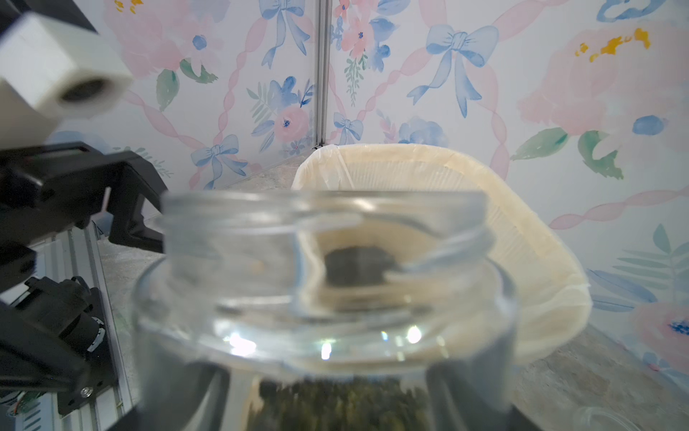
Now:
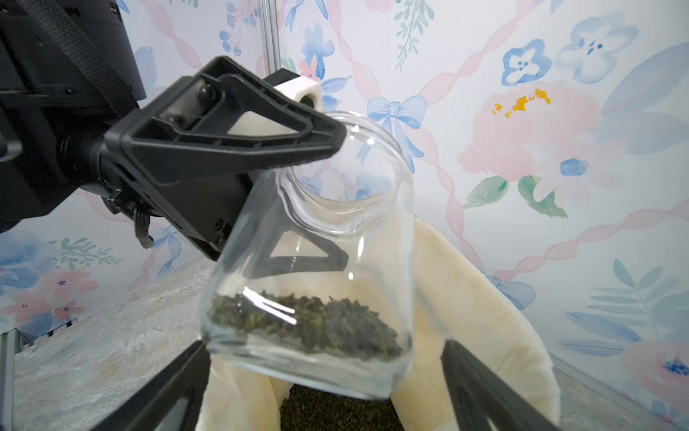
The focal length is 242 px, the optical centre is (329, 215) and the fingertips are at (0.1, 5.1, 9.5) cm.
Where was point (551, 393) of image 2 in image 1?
[584, 304]
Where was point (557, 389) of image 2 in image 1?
[589, 303]
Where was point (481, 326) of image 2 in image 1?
[525, 257]
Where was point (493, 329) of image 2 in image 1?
[536, 260]
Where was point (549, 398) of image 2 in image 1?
[582, 307]
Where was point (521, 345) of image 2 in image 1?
[563, 271]
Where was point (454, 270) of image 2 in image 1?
[504, 209]
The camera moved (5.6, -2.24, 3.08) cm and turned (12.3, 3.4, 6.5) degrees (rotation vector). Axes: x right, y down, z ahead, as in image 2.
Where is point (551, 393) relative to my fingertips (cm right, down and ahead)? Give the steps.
Match in image 1: (584, 304)
Lens distortion: small
Corrected for the turn = (584, 304) rotated by (-12.3, -3.4, -6.5) degrees = (588, 330)
Shift in y = 330 - 393 = -63 px
Pixels from centre = 330 - 215 = 115 px
Depth = (focal length * move down - pixels from centre * move ahead) / shift = (242 * (-2.24) - 115 * 3.08) / (-63) = (-542.08 - 354.2) / (-63) = -896.28 / (-63) = 14.2 cm
Right of the camera ≈ 13.1 cm
Down from the camera ≈ 9.8 cm
From the fingertips = (right, down, depth) - fingertips = (13.1, 9.8, 14.2) - (0.1, 5.1, 9.5) = (13.0, 4.7, 4.7) cm
Would the fingertips close on that exact spot? no
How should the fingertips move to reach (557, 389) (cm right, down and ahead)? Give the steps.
Match in image 1: (589, 303)
Lens distortion: small, but non-square pixels can throw off triangulation
Depth by eye ≈ 15.3 cm
Right of the camera ≈ 14.5 cm
Down from the camera ≈ 10.2 cm
From the fingertips = (right, down, depth) - fingertips = (14.5, 10.2, 15.3) - (0.1, 5.1, 9.5) = (14.4, 5.1, 5.8) cm
Would the fingertips close on that exact spot? no
